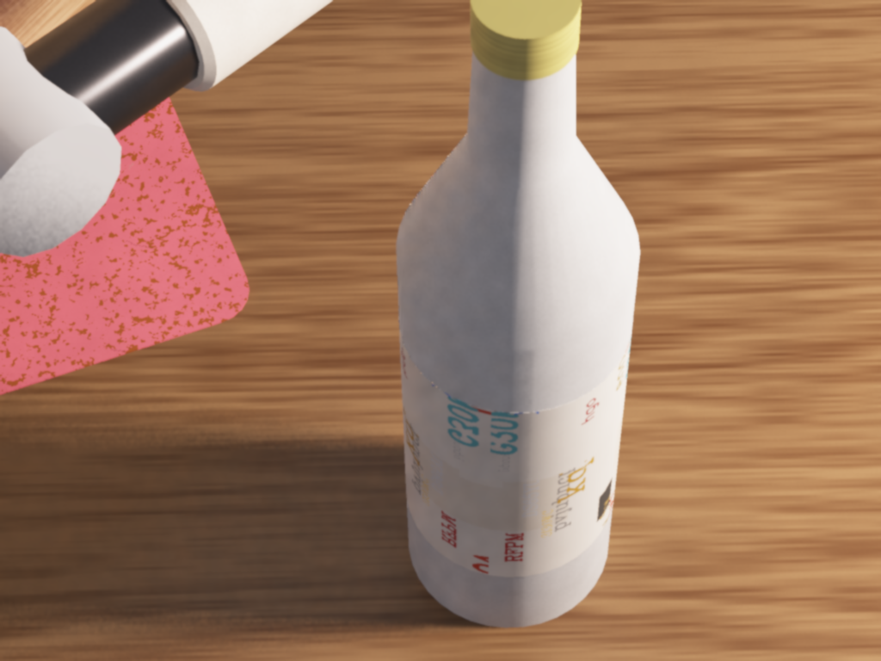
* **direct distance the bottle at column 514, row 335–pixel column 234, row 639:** 21.6 cm
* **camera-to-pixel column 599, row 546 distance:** 82.9 cm
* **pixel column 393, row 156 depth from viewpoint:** 96.8 cm
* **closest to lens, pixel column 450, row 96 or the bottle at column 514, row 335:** The bottle at column 514, row 335
